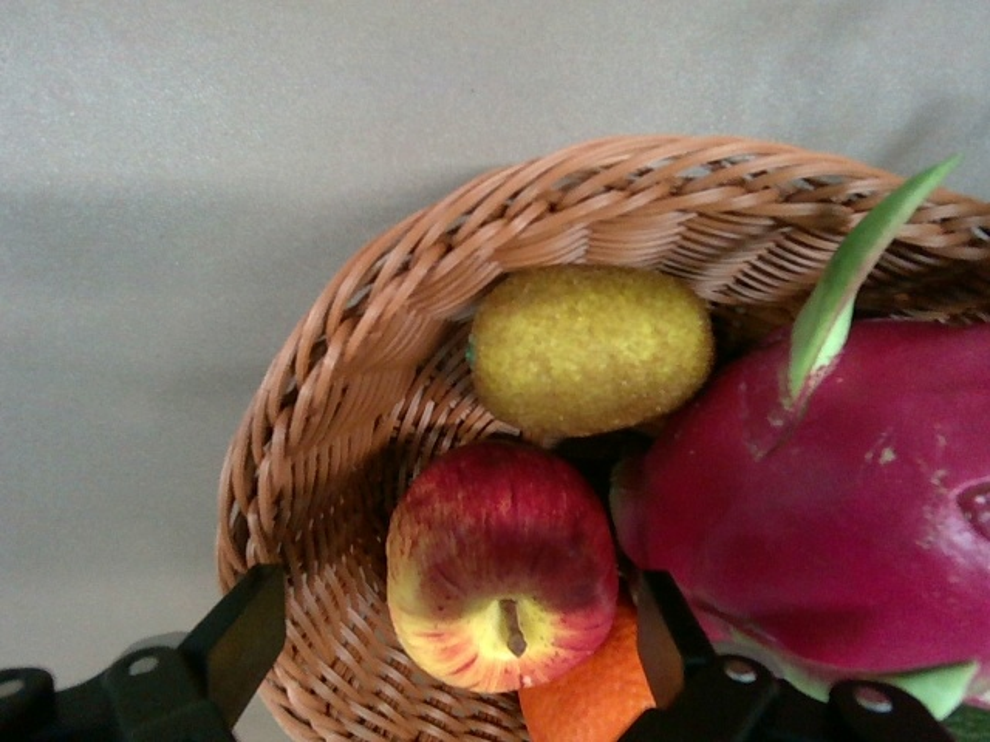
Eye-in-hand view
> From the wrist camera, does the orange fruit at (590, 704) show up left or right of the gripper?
right
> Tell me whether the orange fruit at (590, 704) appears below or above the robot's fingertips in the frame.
below
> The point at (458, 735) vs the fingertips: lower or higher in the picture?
lower
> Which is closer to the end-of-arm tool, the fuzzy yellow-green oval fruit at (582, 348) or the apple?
apple
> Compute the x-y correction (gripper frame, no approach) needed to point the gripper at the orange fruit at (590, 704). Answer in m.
right: 0.037, down: 0.037
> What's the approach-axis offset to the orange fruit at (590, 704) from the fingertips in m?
0.011
